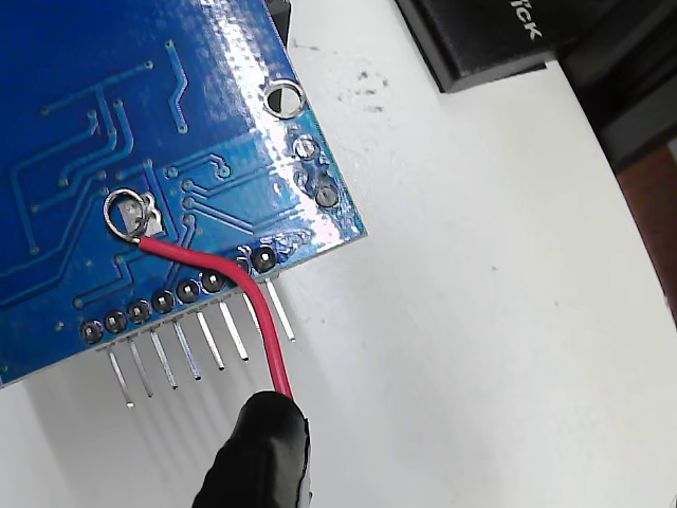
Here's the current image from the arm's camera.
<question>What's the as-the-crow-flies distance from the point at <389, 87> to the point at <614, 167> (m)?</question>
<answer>0.082 m.</answer>
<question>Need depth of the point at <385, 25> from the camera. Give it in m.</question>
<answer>0.234 m.</answer>
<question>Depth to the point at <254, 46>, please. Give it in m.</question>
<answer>0.146 m.</answer>
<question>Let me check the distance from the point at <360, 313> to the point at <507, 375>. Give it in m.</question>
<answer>0.050 m.</answer>
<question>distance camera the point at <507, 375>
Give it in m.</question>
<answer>0.220 m.</answer>
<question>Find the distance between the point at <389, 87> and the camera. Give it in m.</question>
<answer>0.230 m.</answer>
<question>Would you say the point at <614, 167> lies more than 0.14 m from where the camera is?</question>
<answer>Yep.</answer>
